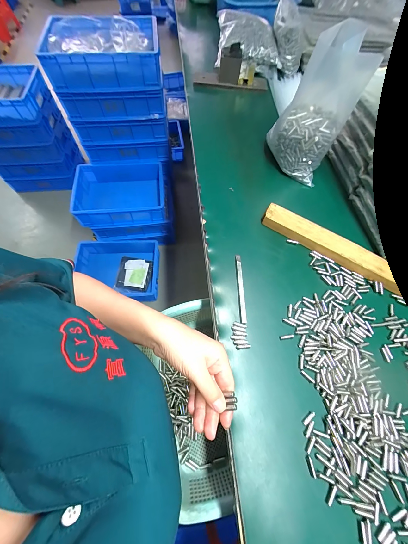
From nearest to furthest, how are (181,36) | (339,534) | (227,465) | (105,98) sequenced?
(339,534) < (227,465) < (181,36) < (105,98)

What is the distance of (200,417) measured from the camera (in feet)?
0.806

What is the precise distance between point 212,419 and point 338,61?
1.896 feet

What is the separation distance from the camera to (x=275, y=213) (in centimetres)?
41.7

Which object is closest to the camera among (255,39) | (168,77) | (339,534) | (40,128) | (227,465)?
(339,534)

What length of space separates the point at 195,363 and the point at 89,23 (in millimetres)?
1308

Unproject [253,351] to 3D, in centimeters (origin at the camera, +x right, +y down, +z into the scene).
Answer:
(7.5, 12.0, 33.1)

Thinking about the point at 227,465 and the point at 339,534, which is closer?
the point at 339,534

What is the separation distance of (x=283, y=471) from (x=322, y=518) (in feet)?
0.183

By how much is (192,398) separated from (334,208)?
1.904ft

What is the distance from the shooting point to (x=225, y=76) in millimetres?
597

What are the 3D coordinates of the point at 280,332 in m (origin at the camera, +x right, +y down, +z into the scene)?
(0.119, 0.094, 0.343)

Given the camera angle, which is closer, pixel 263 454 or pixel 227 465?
pixel 263 454

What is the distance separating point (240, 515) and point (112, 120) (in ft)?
3.975

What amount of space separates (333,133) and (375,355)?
38.8 centimetres

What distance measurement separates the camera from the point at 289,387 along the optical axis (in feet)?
1.020

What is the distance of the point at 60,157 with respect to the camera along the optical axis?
1210 millimetres

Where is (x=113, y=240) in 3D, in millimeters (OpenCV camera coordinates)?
(-470, -164, 1138)

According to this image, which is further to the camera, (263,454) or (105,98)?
(105,98)

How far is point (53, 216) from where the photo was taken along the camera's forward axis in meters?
1.443

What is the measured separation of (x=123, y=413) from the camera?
0.185m

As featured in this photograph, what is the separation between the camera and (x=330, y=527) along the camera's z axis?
0.817 feet

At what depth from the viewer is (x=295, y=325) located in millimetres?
347
